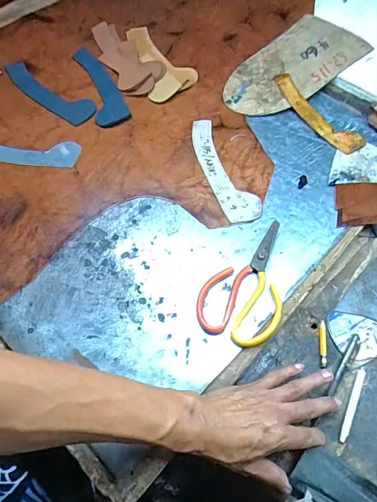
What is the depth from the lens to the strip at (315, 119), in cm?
60.1
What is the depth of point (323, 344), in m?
0.448
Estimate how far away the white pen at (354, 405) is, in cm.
41.9
